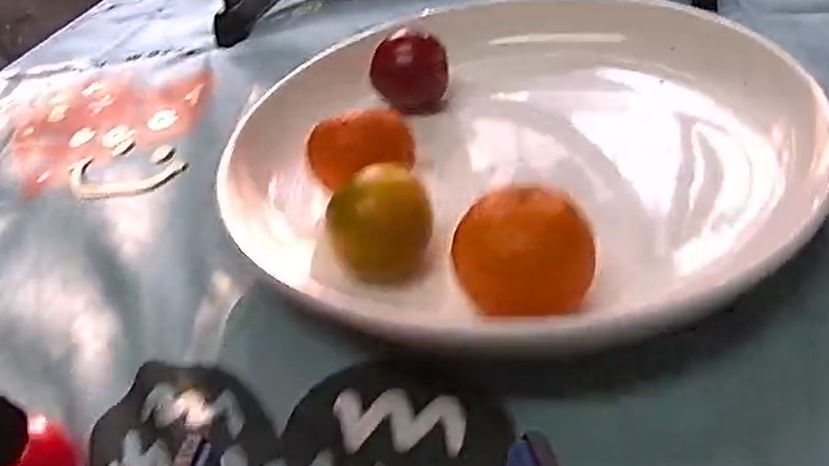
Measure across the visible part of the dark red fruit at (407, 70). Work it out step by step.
Actual size ≈ 3.8 cm
Edges: (369, 70), (447, 70)
Size in the image = 447 − 369 = 78 px
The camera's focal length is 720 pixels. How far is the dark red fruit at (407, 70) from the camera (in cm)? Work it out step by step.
Distance from the camera = focal length × actual size ÷ size in the image = 720 × 3.8 ÷ 78 = 35.1 cm
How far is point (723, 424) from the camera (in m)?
0.187
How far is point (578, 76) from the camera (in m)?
0.347
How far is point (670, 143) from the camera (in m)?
0.288
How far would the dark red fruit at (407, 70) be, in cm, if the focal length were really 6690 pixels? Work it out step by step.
Distance from the camera = focal length × actual size ÷ size in the image = 6690 × 3.8 ÷ 78 = 325.9 cm
